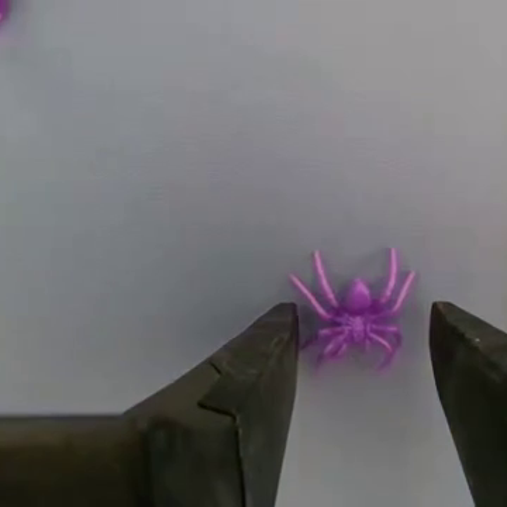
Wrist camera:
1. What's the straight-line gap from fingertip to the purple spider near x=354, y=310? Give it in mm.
5 mm
